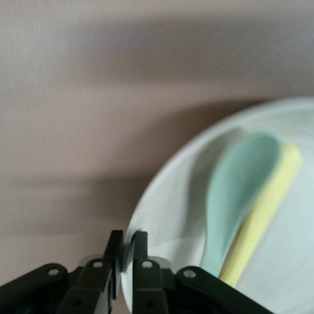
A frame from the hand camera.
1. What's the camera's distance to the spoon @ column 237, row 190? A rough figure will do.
roughly 16 centimeters
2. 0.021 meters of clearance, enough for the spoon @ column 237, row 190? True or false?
false
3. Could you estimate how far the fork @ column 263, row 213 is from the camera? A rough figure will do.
roughly 17 centimeters
